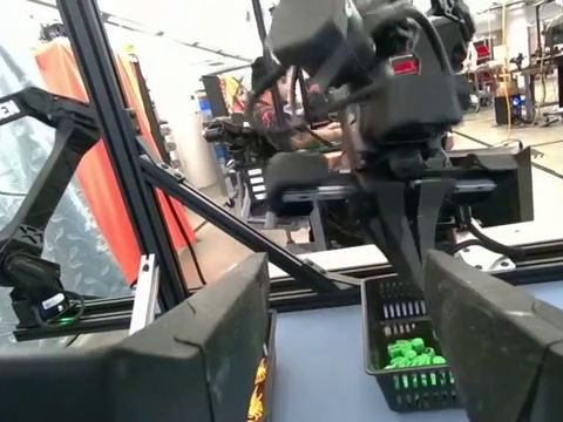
Q: the surface at x=196, y=24 further from lens than the surface at x=14, y=188
Yes or no?
A: Yes
Q: distance camera the surface at x=94, y=202
A: 2.44 m
Q: Along the viewing direction, how far away is the surface at x=416, y=281?
A: 0.25 m
Q: Which has the lower depth value, the surface at x=480, y=261 or the surface at x=217, y=97?
A: The surface at x=480, y=261
Q: Would the surface at x=248, y=269 be more than 0.07 m from the camera in this shot? Yes or no?
A: Yes
Q: How far does the surface at x=416, y=281 sit from the surface at x=196, y=24?
A: 4.32 m
Q: distance from the surface at x=94, y=202 to the surface at x=480, y=261?
A: 2.44 m
